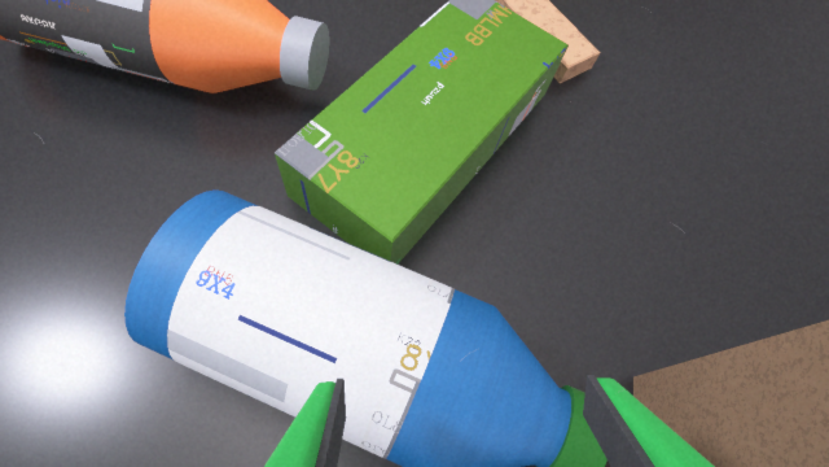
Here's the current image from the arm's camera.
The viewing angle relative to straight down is 25°.
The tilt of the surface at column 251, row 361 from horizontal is 46°.
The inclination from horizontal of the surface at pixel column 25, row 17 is 72°.
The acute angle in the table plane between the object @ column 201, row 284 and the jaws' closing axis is 23°.
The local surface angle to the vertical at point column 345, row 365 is 65°.
